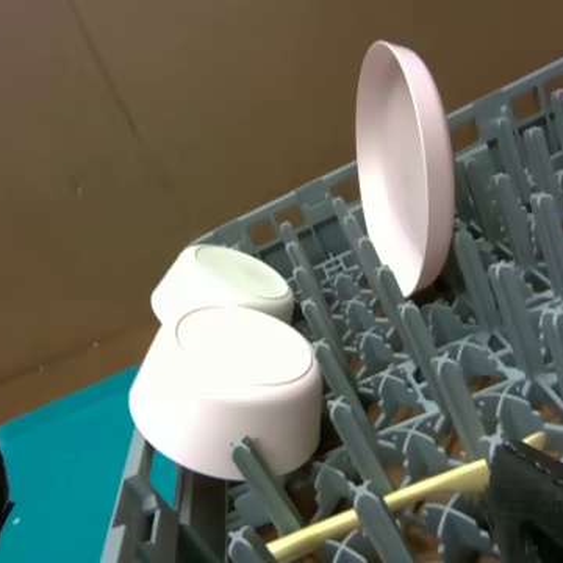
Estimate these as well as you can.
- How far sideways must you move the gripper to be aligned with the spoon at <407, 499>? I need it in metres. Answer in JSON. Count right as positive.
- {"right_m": 0.078}
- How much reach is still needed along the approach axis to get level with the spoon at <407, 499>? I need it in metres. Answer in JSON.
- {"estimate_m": 0.108}
